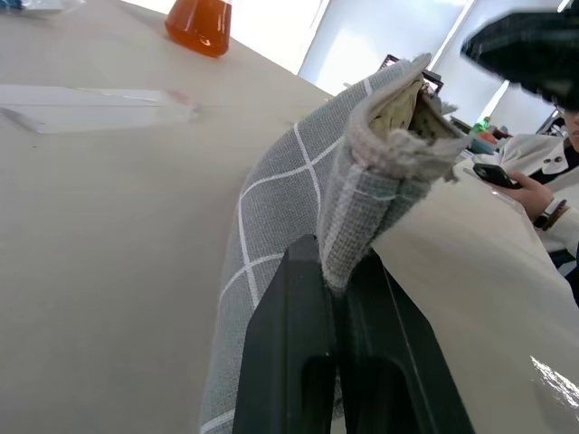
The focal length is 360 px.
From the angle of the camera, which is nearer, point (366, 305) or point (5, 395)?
point (366, 305)

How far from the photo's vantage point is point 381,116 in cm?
7.2

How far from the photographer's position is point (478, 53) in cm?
17.8

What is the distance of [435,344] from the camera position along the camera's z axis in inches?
2.37

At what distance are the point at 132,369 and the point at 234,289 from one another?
5.1 cm

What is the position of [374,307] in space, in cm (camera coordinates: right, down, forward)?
(1.4, 1.5, 6.1)

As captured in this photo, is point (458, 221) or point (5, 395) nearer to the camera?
point (5, 395)

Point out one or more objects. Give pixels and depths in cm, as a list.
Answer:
- pouch (298, 200): 11.8 cm

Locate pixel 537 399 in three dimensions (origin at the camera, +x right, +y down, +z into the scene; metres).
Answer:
(0.149, 0.108, 0.213)

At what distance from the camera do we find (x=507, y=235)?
0.482 m

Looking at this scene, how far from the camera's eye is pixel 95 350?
0.403 ft

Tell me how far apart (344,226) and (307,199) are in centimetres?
5.5

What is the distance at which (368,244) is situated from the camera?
0.065 metres

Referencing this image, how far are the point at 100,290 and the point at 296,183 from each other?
0.301ft

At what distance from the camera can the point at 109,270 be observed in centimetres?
15.3

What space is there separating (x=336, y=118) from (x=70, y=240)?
0.129m

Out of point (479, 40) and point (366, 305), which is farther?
point (479, 40)

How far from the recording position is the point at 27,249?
0.480 feet
